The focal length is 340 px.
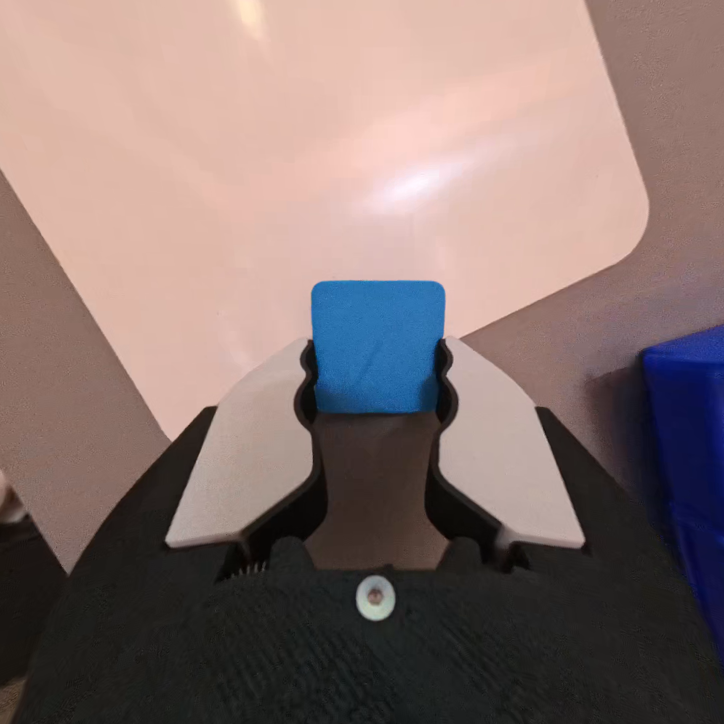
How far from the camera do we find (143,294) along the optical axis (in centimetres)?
14.9

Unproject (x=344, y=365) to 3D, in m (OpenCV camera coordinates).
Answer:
(-0.006, 0.001, 0.128)

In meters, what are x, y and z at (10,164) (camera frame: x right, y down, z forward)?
(-0.141, -0.080, 0.142)

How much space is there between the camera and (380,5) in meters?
0.128

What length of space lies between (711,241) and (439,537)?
0.177m

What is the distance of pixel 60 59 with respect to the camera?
0.135 meters

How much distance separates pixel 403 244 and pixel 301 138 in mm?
58

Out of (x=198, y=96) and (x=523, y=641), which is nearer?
(x=523, y=641)

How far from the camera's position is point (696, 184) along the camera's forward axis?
0.134 m

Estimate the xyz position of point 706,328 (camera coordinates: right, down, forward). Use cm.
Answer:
(15.2, -1.5, 14.3)

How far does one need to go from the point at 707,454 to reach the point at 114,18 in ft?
0.859

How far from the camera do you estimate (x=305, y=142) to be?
0.449 feet

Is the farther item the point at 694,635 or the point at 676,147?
the point at 676,147

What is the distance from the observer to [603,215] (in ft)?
0.450

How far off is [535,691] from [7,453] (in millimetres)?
222

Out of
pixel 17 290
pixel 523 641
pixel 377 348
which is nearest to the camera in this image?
pixel 523 641

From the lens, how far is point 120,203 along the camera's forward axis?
14.3cm

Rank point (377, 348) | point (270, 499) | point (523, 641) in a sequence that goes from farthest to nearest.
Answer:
1. point (377, 348)
2. point (270, 499)
3. point (523, 641)

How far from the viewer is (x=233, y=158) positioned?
13.9cm

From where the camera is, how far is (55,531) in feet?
0.558

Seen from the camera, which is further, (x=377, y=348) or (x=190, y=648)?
(x=377, y=348)
